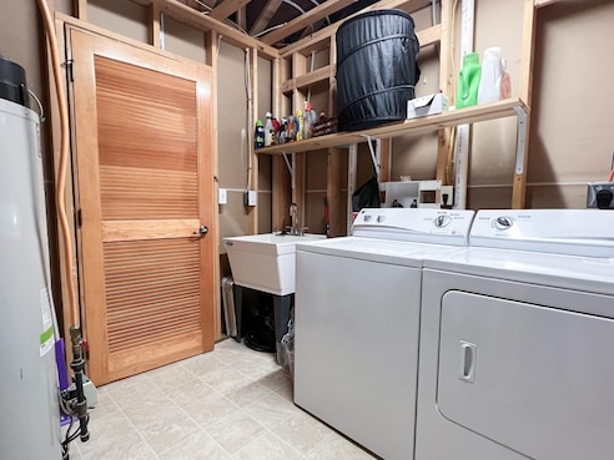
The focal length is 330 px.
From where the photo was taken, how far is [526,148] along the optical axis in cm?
184

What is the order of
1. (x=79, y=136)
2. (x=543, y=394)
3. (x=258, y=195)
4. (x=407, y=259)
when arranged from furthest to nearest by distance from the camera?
(x=258, y=195), (x=79, y=136), (x=407, y=259), (x=543, y=394)

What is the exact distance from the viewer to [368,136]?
2277 millimetres

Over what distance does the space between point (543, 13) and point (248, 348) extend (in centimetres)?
289

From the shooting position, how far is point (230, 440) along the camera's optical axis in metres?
1.56

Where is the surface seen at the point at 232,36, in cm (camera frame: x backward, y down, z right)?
(-265, -156, -60)

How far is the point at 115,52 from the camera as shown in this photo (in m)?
2.01

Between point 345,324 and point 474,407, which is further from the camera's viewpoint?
point 345,324

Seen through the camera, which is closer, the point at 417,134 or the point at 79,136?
the point at 79,136

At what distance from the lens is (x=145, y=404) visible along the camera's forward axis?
1829 mm

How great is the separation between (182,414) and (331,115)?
93.1 inches

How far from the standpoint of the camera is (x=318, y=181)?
3.00 m

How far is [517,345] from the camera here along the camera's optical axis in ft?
3.54

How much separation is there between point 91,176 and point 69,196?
0.17 m

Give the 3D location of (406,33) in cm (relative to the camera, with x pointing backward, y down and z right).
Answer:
(-185, -109, 54)

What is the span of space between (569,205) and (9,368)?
8.31 ft

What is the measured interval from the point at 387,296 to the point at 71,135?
1.94 m

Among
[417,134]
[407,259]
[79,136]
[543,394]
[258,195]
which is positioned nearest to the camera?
[543,394]

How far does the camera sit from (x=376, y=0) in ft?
8.31

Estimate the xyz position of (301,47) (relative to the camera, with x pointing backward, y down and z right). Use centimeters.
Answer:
(-287, -158, -6)

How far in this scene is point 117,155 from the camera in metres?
2.04

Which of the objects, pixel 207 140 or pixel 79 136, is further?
pixel 207 140

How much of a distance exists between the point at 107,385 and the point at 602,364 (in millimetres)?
2431
